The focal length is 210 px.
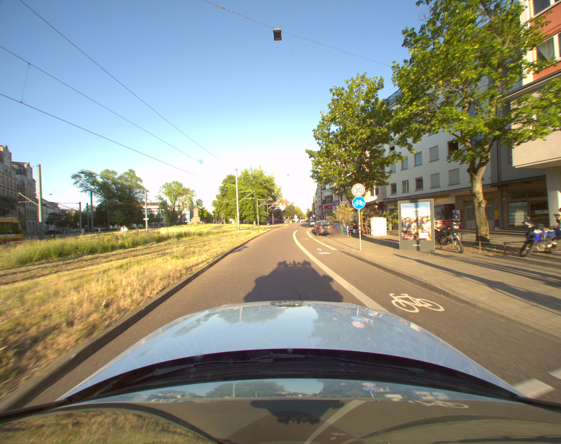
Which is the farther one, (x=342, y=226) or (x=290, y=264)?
(x=342, y=226)

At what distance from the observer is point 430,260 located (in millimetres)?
7025

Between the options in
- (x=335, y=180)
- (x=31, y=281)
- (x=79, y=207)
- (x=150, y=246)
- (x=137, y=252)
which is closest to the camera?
(x=31, y=281)

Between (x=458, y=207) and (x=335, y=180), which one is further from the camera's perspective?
(x=458, y=207)

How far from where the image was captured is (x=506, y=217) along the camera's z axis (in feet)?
57.5

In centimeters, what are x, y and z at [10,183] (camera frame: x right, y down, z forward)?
(-7797, -1034, 5970)

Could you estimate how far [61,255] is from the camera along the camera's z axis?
34.5 feet

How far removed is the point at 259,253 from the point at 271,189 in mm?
50442

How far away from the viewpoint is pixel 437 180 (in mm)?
23098

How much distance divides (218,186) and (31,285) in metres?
64.0

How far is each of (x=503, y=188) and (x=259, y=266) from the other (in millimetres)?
22280

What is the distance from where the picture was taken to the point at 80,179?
61.0 m

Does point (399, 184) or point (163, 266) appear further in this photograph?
point (399, 184)

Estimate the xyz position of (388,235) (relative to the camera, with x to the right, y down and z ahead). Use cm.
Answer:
(866, 124, 1751)

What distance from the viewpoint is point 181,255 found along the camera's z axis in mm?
8594

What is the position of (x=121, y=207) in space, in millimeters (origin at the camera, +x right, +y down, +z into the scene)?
(-54240, -4332, 69788)

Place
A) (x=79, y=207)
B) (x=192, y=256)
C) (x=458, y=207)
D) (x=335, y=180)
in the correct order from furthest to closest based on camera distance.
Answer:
(x=79, y=207) → (x=458, y=207) → (x=335, y=180) → (x=192, y=256)

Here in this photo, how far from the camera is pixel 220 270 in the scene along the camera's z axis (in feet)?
21.9

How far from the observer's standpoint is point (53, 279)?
216 inches

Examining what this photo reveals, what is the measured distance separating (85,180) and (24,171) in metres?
31.7

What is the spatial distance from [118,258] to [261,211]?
47.2m

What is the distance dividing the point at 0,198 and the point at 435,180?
88532 mm

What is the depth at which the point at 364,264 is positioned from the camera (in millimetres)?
7310
